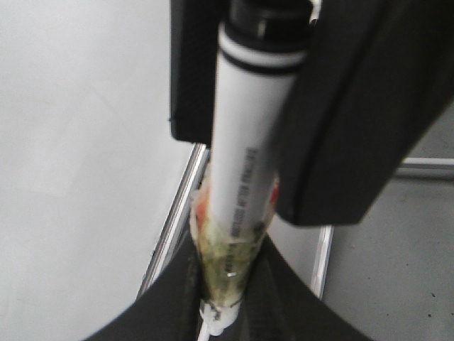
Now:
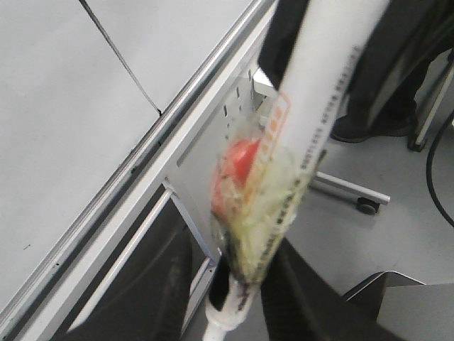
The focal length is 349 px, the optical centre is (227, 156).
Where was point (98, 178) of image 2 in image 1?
[120, 305]
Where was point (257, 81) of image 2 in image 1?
hidden
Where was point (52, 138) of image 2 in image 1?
[34, 295]
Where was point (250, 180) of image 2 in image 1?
moved
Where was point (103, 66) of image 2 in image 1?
[72, 177]
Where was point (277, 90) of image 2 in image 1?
moved
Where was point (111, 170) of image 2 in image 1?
[134, 286]
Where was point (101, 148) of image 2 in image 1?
[110, 270]
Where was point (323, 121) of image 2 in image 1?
moved
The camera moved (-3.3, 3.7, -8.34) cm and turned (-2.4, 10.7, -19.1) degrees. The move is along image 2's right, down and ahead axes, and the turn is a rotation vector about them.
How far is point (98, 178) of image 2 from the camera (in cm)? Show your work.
In image 1: (120, 305)
Lens distortion: small
With the camera's turn undone = (120, 305) rotated by (2.4, -10.7, 19.1) degrees = (1, 244)
Disparity in x = 1 - 98 = -97 px
Pixels from centre = 1 - 227 = -226 px
Depth = (focal length * move right - pixels from centre * move ahead) / disparity = (349 * (-3.3) - (-226) * (-8.34)) / (-97) = (-1151.7 - 1884.84) / (-97) = -3036.54 / (-97) = 31.3 cm
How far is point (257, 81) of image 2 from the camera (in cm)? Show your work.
In image 1: hidden, so can't triangulate
Depth: about 56.6 cm
